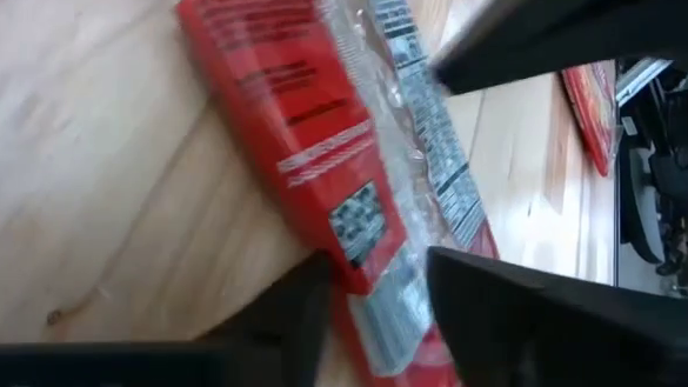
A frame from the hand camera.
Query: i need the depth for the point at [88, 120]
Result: Around 7.0 centimeters.
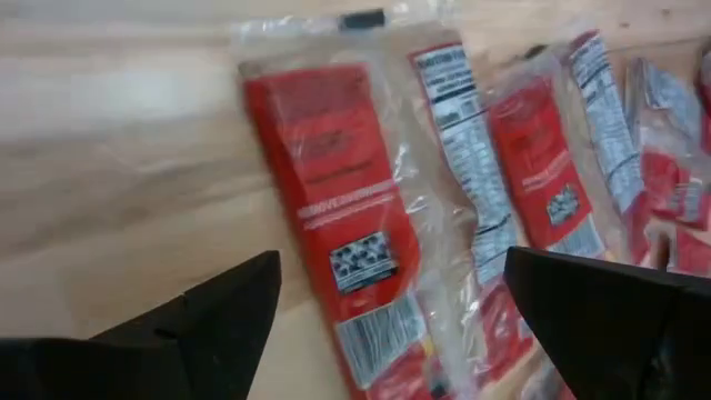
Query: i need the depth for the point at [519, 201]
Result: Around 18.6 centimeters.
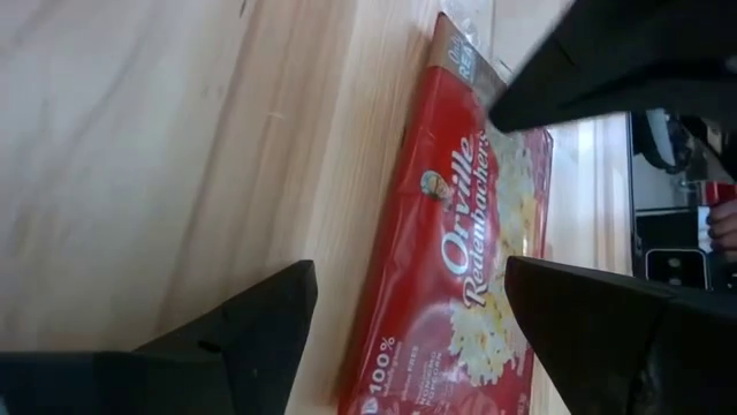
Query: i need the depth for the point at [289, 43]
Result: Around 11.1 centimeters.
